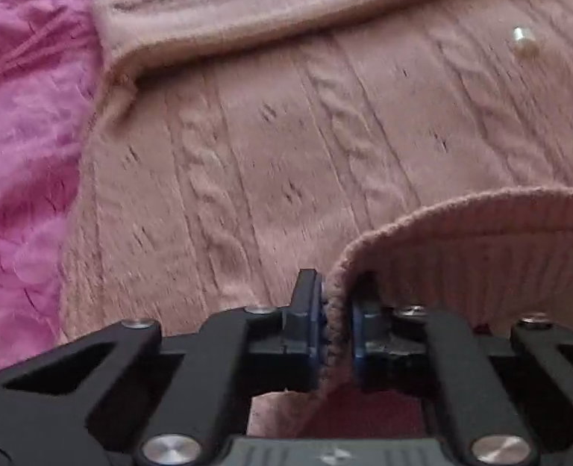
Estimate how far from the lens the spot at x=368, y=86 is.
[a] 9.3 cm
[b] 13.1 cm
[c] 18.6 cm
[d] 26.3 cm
d

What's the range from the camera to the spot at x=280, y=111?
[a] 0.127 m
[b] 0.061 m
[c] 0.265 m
c

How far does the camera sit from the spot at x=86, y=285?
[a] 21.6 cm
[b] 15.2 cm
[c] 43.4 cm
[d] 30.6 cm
a

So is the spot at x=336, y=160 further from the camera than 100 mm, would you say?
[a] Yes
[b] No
a

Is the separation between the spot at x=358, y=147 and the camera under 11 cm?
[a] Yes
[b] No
b

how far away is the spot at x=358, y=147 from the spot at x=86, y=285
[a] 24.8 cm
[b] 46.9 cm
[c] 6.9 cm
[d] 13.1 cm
d

